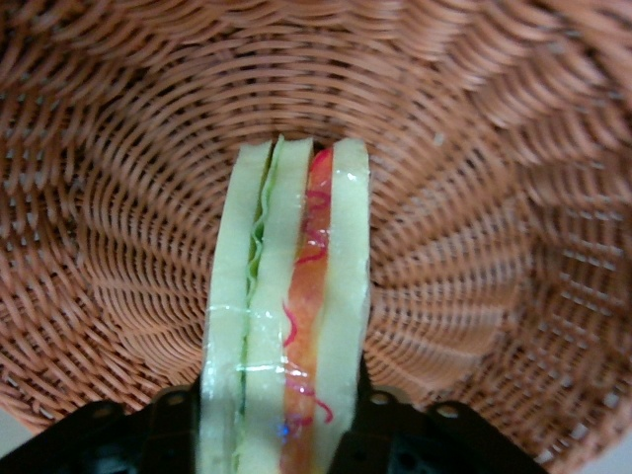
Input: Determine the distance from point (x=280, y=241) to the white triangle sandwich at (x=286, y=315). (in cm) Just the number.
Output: 2.2
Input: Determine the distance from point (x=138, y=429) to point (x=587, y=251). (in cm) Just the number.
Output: 16.5
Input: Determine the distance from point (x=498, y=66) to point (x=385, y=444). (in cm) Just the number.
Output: 11.3
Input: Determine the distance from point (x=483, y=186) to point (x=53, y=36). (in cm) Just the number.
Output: 15.8
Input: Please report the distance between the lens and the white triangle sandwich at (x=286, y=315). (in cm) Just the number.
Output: 11.0
